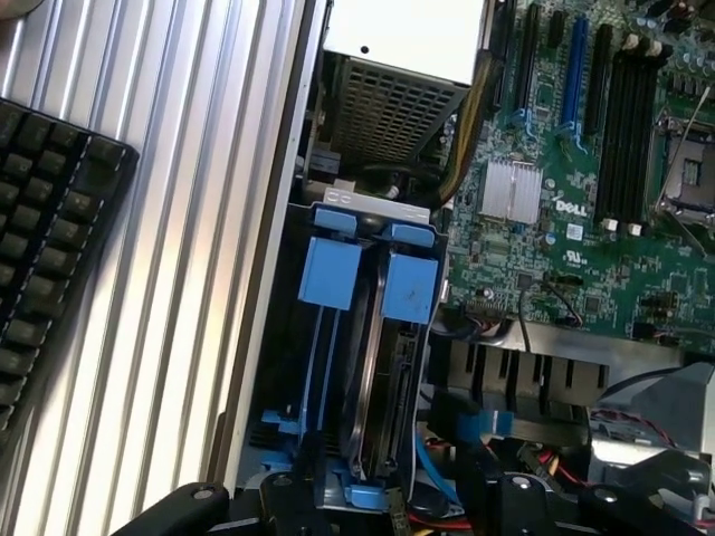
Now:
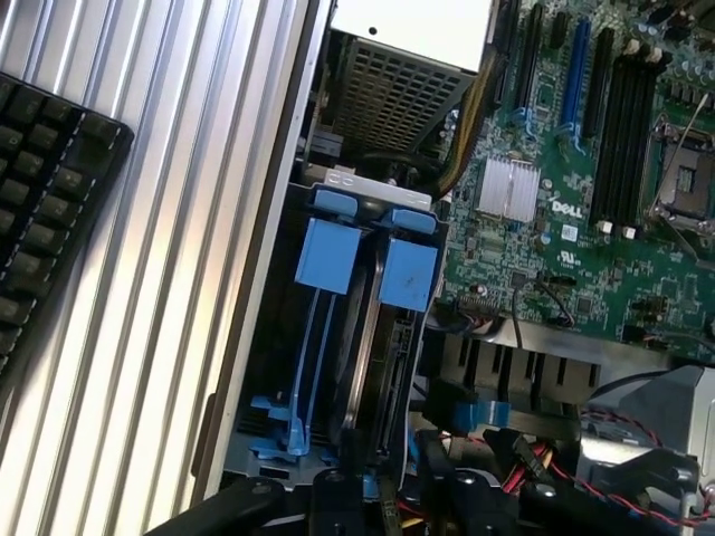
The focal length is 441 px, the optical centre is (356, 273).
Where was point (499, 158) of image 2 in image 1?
[501, 160]
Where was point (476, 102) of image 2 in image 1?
[473, 109]
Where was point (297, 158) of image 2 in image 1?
[297, 175]
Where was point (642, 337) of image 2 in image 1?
[653, 334]
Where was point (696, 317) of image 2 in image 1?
[708, 311]
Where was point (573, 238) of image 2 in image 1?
[579, 237]
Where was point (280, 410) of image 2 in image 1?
[290, 424]
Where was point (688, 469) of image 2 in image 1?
[699, 471]
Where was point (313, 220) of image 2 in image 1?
[314, 239]
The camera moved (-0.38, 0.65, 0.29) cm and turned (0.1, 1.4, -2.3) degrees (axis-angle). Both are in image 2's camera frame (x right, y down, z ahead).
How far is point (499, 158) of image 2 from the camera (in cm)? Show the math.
Match in image 1: (501, 160)
Lens distortion: small
Corrected for the turn = (501, 160) rotated by (-0.1, -1.4, 2.3) degrees = (493, 167)
Disparity in y = 167 - 158 = 9 px, too small to triangulate
Depth ≈ 32.9 cm
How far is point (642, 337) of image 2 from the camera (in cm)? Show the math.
Match in image 1: (653, 334)
Lens distortion: small
Corrected for the turn = (653, 334) rotated by (-0.1, -1.4, 2.3) degrees = (635, 345)
Disparity in y = 345 - 337 = 8 px, too small to triangulate
Depth ≈ 32.9 cm
